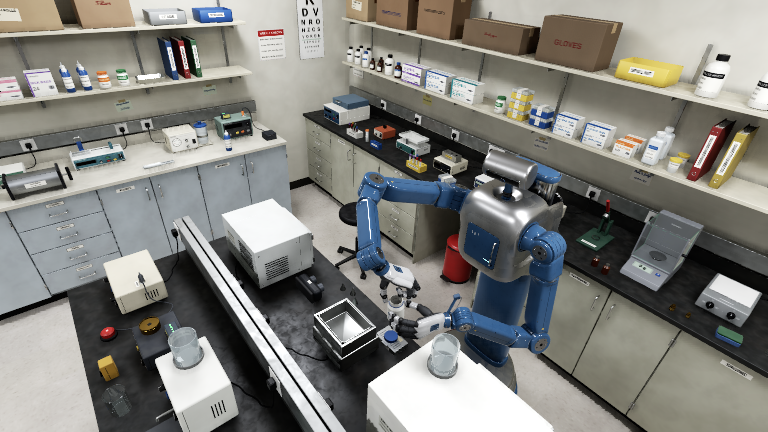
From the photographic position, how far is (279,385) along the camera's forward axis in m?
1.390

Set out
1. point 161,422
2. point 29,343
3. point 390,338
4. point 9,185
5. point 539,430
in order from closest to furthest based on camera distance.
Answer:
point 539,430 < point 161,422 < point 390,338 < point 9,185 < point 29,343

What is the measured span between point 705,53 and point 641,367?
67.04 inches

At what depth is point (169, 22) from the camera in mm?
2995

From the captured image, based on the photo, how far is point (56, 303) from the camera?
308.2 cm

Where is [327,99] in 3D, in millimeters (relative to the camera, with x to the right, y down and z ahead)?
(-633, -1305, 4490)

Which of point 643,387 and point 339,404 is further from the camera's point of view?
point 643,387

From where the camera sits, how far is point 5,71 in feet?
9.024

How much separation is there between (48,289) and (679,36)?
441.6cm

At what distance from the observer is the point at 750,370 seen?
182.1 centimetres

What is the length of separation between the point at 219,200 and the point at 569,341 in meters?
2.947

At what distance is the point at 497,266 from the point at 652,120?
56.44 inches

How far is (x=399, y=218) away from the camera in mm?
3575

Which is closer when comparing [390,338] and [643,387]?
[390,338]

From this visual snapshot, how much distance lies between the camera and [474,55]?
3.165 meters

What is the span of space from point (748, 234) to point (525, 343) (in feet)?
4.822

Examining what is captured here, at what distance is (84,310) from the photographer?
1872mm

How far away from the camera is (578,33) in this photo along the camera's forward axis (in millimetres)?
2267

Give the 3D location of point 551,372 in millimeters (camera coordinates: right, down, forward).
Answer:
(1153, 1077, 2759)

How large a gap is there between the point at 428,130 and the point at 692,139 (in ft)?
6.797

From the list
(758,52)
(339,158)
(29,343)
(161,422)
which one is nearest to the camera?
(161,422)

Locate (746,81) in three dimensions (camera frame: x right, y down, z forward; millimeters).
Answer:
(1798, -667, 1988)

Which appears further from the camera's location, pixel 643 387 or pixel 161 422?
pixel 643 387
